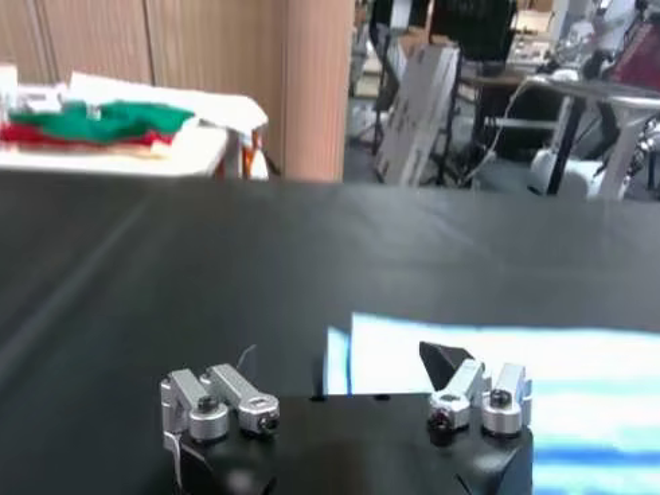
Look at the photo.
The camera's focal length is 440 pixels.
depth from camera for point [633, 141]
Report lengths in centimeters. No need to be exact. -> 161 cm
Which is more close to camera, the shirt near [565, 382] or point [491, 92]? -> The shirt near [565, 382]
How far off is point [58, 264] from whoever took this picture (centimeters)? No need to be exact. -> 36 cm
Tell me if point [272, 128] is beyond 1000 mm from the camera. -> Yes
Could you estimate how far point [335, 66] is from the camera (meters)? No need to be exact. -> 1.36 m
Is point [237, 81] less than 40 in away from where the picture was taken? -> No
